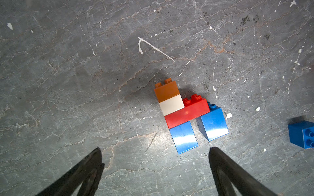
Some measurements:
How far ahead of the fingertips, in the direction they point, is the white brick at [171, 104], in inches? 2.6 inches
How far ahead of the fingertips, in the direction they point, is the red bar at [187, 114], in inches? 2.5 inches
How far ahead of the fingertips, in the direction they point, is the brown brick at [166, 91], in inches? 2.9 inches
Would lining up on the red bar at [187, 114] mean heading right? Yep
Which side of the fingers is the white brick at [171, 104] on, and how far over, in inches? 0.8 inches to the right
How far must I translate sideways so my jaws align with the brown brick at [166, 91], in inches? 0.5 inches to the right
